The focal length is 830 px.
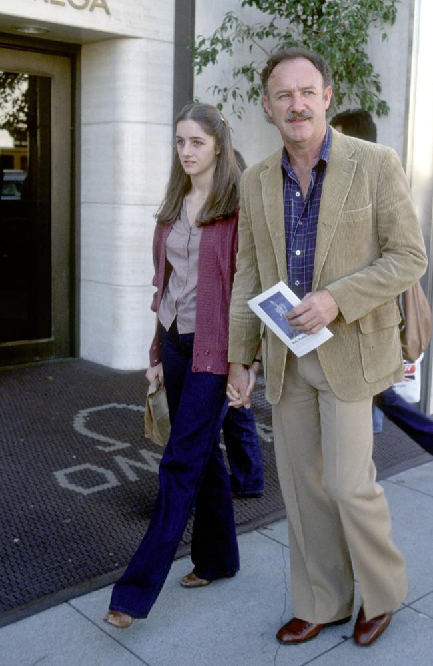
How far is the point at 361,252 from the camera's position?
2715 millimetres

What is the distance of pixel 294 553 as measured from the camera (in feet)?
9.98

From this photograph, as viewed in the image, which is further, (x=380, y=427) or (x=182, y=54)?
(x=182, y=54)

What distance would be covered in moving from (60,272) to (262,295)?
4453 mm

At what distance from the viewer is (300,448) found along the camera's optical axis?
116 inches

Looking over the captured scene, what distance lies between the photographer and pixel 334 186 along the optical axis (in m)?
2.69

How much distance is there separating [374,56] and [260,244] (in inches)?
166

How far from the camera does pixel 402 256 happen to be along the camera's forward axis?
105 inches

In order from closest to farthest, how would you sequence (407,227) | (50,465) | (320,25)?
(407,227)
(50,465)
(320,25)

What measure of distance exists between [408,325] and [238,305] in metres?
1.17

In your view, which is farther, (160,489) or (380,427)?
(380,427)

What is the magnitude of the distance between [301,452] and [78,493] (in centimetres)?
175

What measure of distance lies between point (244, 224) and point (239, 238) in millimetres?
63

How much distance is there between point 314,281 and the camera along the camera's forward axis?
2721 mm

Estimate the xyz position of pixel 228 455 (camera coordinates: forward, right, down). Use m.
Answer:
(4.32, 0.06, 0.64)

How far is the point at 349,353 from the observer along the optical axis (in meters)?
2.75

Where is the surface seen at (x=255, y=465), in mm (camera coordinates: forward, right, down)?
(4332, 204, 696)

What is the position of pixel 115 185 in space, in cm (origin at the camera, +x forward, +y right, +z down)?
(646, -79, -115)

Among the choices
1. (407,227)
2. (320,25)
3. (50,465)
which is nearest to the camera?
(407,227)

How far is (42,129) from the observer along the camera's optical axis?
657 centimetres

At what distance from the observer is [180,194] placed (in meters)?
3.28

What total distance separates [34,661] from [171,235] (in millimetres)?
1625
